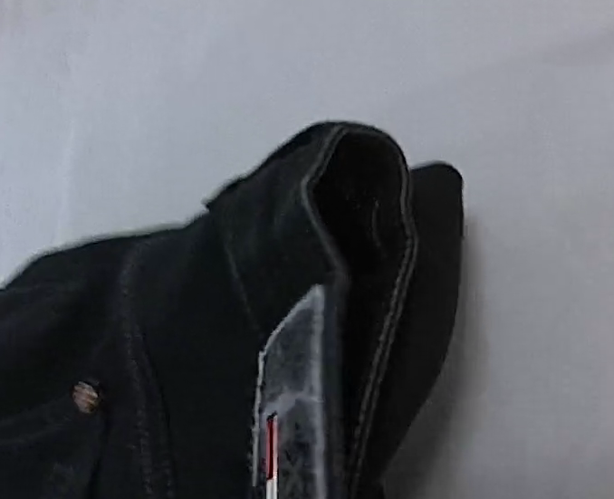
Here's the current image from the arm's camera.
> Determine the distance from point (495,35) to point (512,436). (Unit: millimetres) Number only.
160
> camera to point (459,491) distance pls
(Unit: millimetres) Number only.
146
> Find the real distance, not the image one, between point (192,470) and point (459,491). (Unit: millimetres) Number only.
84
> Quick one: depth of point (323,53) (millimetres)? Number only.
259
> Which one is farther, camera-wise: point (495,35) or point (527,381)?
point (495,35)
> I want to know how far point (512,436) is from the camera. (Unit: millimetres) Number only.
146
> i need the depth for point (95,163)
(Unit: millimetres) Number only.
321
